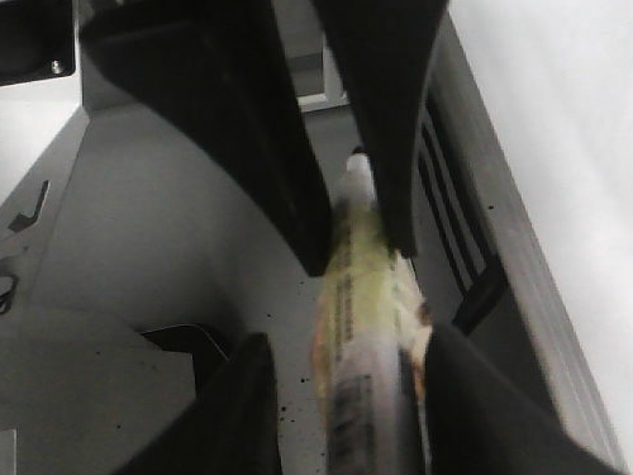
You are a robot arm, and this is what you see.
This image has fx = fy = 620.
Measured in 3D, the distance from the spot at pixel x=171, y=431 to the spot at pixel x=615, y=58 is 25.4 centimetres.
The nearer to the camera, of the spot at pixel x=455, y=109 and the spot at pixel x=175, y=310, is the spot at pixel x=455, y=109.
Of the spot at pixel x=615, y=58 and the spot at pixel x=171, y=431, the lower depth value goes to the spot at pixel x=171, y=431.
The real-world distance between the spot at pixel x=455, y=109 and the spot at pixel x=414, y=462 is approximately 25.5 centimetres.
In the depth comparison of the spot at pixel x=134, y=274 and the spot at pixel x=414, y=462, the closer one is the spot at pixel x=414, y=462.
A string stretched from the spot at pixel x=134, y=274 to the spot at pixel x=175, y=310 would measure 11.3 centimetres.
By my estimate, the spot at pixel x=129, y=131 is 131.4 centimetres from the camera.
